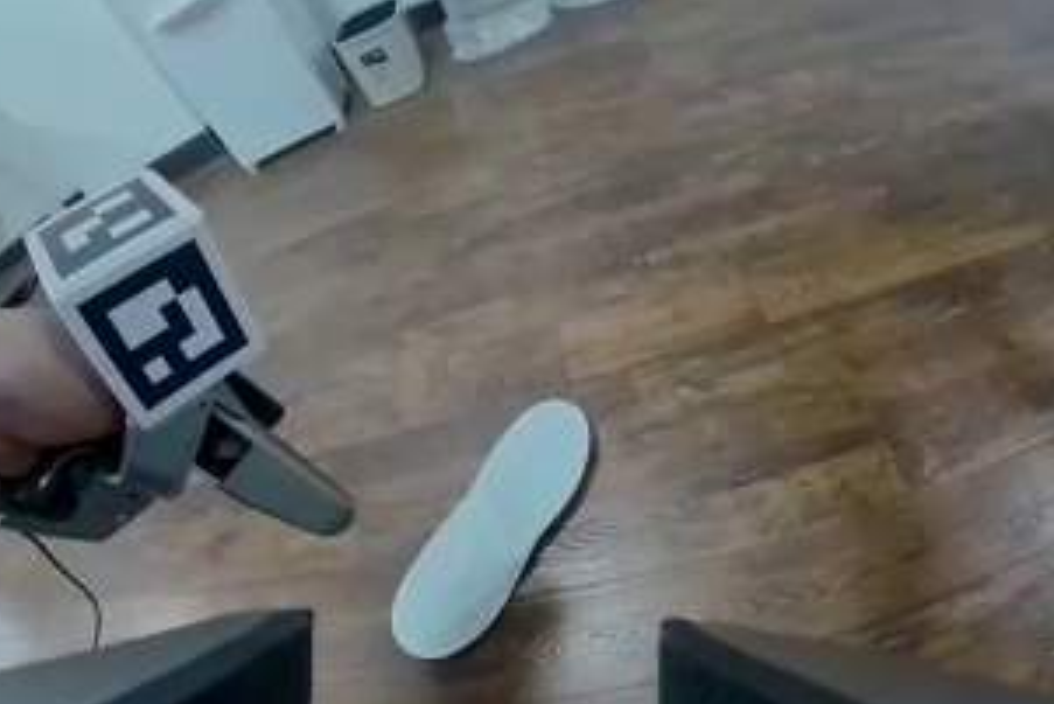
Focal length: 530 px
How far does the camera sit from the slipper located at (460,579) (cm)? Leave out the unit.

55.5

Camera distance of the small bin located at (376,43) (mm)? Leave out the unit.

1169

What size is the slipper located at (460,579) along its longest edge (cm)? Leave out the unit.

33.2

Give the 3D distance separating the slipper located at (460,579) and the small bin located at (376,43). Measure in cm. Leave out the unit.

122.1

